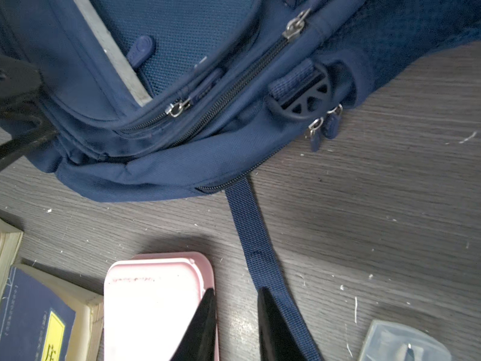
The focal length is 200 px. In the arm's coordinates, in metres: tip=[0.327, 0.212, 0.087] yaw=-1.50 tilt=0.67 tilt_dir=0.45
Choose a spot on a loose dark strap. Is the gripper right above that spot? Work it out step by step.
Loose dark strap: pixel (255, 250)
Going straight down, the gripper lands at: (267, 264)
Error right in the image ≈ -0.009 m
Error up in the image ≈ 0.010 m
Image right, in the arm's axes = (cos(yaw), sin(yaw)) = (cos(-1.50), sin(-1.50)) = (0.071, -0.997)
Image up, in the arm's axes = (-sin(yaw), cos(yaw)) = (0.997, 0.071)
Move = error right · image right + error up · image up = -0.009 · (0.071, -0.997) + 0.010 · (0.997, 0.071) = (0.009, 0.010) m
New position = tip + move = (0.327, 0.212) + (0.009, 0.010) = (0.336, 0.222) m
Length of the move = √(0.009² + 0.010²) = 0.013 m
Lined up (within 0.02 m)? 0.013 < 0.02, so yes
